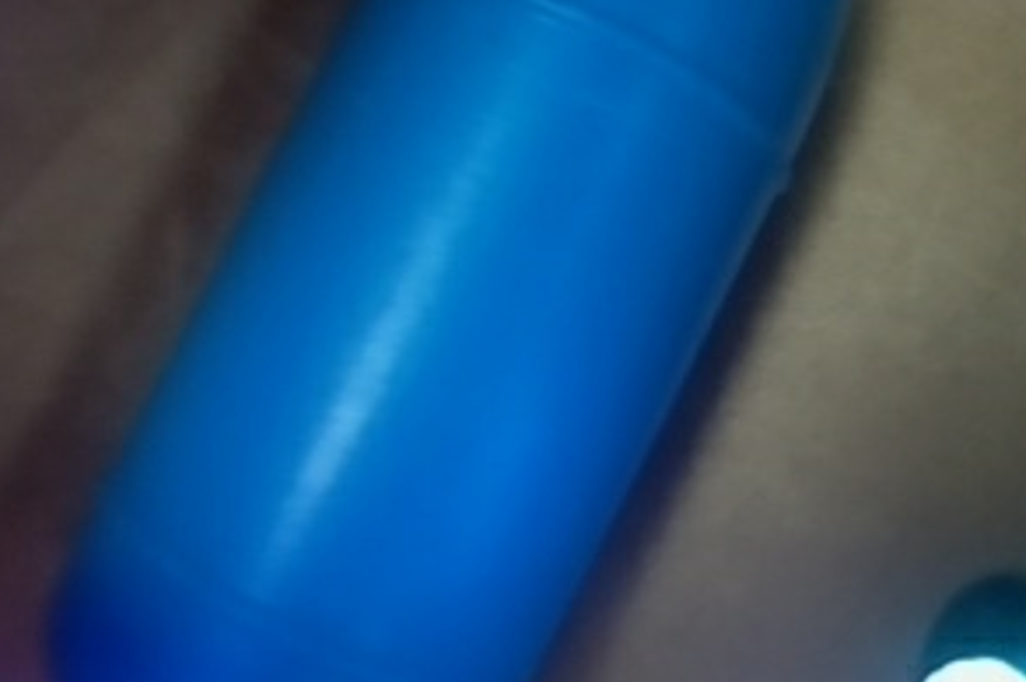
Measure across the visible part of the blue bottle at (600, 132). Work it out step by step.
Physical size ≈ 3.2 cm
Edge pixels: (354, 9), (761, 213)
Apparent size = √((761 - 354)² + (213 - 9)²) = 455 px
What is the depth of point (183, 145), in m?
0.090
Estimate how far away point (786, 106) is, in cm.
7.8
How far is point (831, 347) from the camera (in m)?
0.090
